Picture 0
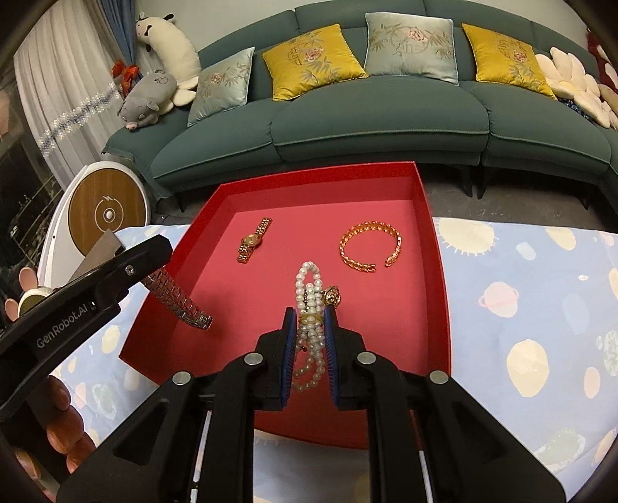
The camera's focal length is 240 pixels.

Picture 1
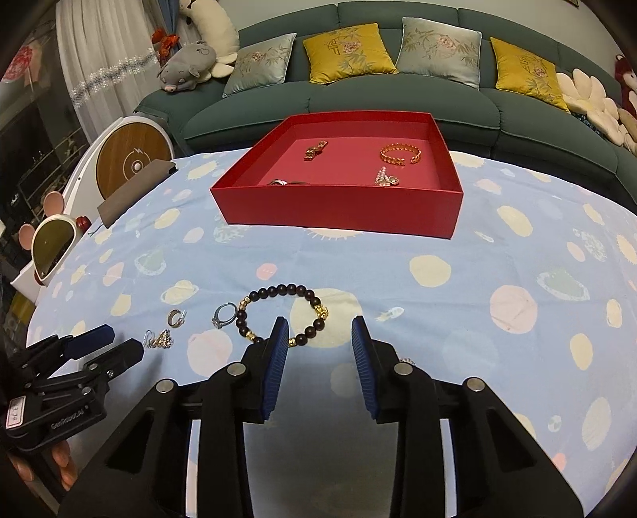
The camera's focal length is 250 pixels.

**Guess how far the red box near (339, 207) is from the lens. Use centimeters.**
20.4

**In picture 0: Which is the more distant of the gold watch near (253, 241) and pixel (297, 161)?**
pixel (297, 161)

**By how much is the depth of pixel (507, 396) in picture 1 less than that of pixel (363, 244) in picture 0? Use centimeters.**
11.7

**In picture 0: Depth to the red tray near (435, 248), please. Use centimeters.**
14.2

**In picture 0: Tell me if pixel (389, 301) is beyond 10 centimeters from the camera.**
yes

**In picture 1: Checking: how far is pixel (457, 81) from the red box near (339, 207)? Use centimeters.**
109.6

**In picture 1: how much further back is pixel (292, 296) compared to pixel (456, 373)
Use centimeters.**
6.2

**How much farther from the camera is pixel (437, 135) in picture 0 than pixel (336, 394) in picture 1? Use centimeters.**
40.9

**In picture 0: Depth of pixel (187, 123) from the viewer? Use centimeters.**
106.5

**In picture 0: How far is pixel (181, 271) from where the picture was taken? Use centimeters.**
22.2

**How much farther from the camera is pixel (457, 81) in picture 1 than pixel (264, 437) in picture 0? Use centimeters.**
62.0

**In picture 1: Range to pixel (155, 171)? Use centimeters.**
43.4

